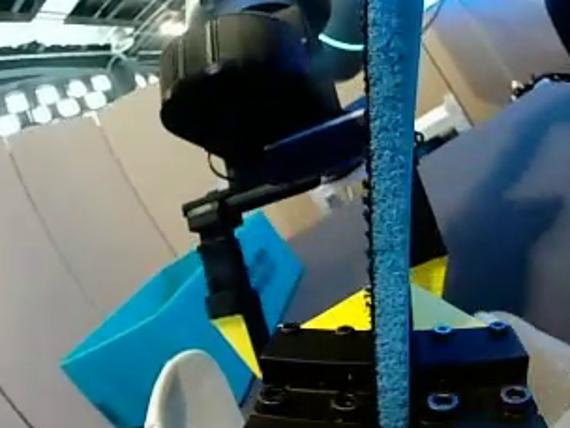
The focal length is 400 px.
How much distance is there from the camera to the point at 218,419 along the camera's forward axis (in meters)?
0.160

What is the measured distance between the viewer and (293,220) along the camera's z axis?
9.093ft

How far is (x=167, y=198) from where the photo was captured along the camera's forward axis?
2550 mm

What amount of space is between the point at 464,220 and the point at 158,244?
2.243 m

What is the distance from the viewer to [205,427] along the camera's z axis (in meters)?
0.149

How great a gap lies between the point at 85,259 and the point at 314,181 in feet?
6.868

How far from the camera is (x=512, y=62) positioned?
1.639 metres

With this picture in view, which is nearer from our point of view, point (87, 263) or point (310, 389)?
point (310, 389)

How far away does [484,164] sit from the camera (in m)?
0.600

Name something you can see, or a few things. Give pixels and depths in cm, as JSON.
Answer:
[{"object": "insole", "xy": [404, 49], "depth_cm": 4.8}]

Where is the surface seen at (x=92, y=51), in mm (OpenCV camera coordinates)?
(-4175, -2974, 7051)

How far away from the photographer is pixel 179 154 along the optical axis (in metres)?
2.600

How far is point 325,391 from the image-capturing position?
3.08 inches

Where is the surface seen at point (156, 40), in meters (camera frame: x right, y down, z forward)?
(-2.968, -3.490, 7.718)

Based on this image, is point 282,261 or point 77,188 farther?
point 77,188

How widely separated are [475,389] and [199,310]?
43.0cm

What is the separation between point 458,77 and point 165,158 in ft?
6.253

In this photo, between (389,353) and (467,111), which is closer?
(389,353)
